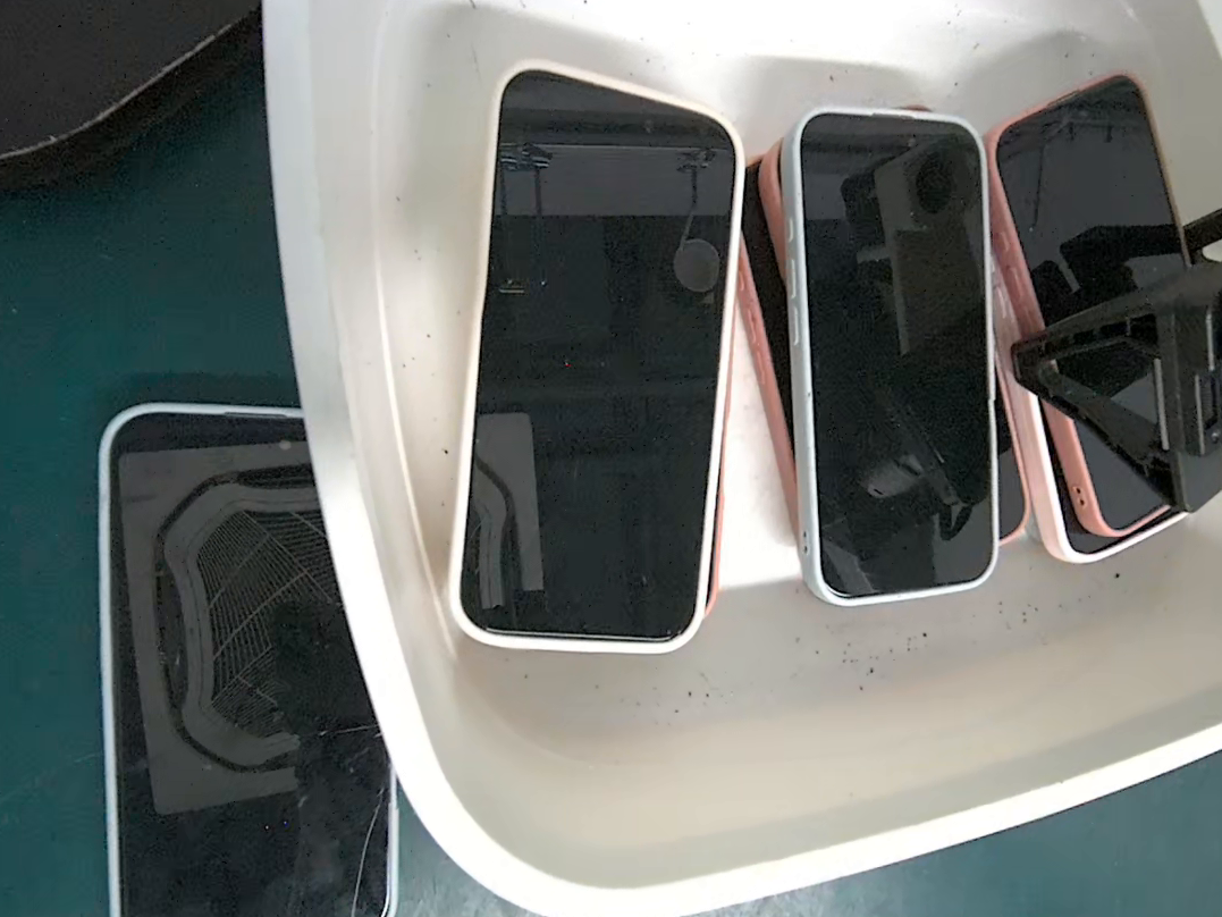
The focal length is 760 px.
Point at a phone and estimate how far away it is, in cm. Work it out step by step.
Position in the image: (588, 489)
Edges: (472, 352), (725, 372)
Size in pixels = √((725 − 472)² + (372 − 352)²) = 254 px
Physical size ≈ 7.2 cm
Distance = focal length × physical size ÷ size in pixels = 760 × 7.2 ÷ 254 = 21.5 cm
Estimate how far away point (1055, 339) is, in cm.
25.6
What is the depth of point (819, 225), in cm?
23.9
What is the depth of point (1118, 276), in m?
0.278
